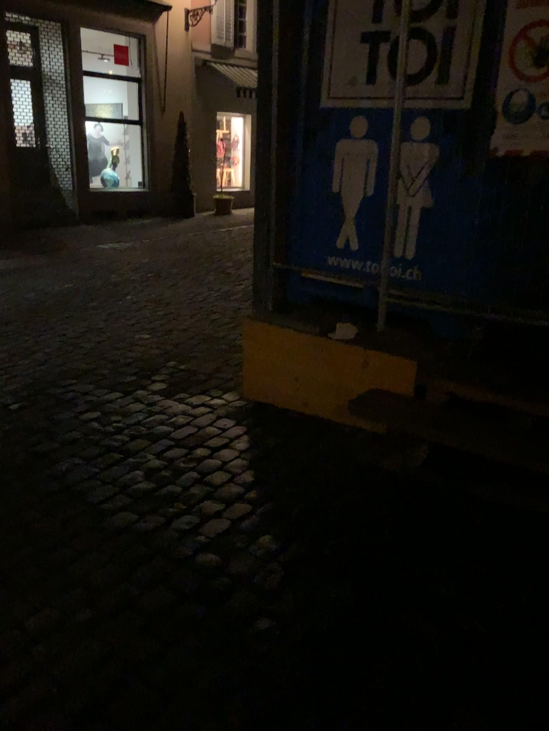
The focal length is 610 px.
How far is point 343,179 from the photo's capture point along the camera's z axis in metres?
3.01

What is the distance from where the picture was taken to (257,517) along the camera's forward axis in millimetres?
2436

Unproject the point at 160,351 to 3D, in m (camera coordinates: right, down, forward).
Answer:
(-0.84, -0.05, 4.50)

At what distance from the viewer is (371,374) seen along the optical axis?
300cm

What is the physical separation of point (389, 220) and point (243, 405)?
133 centimetres

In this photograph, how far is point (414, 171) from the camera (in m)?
2.79

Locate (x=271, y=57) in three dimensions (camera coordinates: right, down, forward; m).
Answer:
(-0.01, -1.56, 3.13)

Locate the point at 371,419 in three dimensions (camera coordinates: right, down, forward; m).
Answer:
(0.45, 0.28, 2.76)

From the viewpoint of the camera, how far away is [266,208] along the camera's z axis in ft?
11.6

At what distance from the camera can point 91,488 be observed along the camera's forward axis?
8.95 feet

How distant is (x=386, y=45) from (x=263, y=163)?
0.94 metres

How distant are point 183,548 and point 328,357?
4.27 ft

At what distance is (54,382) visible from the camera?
3998 millimetres

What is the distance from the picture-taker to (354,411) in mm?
2764

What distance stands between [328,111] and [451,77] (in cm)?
63

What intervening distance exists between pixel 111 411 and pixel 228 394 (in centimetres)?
70

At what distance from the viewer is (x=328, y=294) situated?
3443 mm
